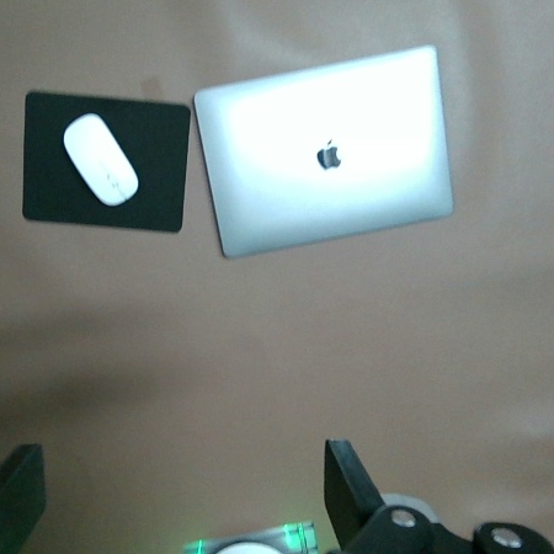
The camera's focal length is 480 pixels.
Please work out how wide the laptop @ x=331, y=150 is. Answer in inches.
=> Somewhere near 8.3 inches.
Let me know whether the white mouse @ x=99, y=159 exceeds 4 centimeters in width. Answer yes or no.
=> yes
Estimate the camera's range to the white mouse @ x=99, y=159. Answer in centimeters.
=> Around 58.4 centimeters.
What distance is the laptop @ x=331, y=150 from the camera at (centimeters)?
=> That's 60.1 centimeters.
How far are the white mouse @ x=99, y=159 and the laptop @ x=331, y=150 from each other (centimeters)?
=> Estimated: 29.0 centimeters.
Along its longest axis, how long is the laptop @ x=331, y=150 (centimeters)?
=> Probably 30.4 centimeters.
